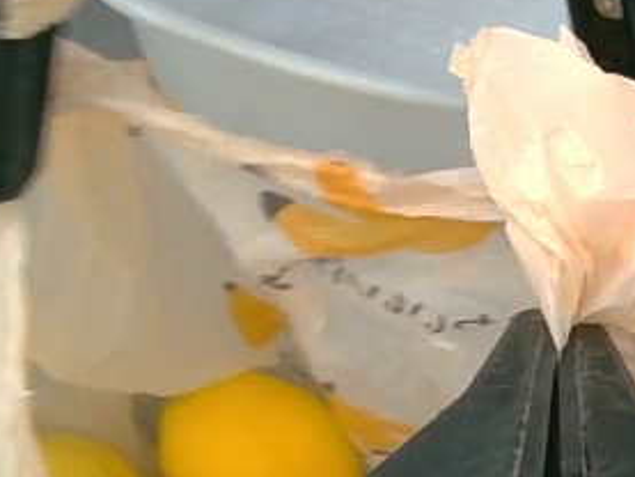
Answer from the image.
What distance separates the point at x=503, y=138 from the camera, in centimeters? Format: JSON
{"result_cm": 13.6}
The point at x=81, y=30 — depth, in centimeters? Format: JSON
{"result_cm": 65.1}
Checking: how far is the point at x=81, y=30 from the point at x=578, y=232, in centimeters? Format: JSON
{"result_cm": 56.3}
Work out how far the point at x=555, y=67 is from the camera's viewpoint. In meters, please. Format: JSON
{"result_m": 0.137}
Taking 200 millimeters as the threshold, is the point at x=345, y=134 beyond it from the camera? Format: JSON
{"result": true}
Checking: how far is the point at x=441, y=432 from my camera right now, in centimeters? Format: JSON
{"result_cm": 9.9}
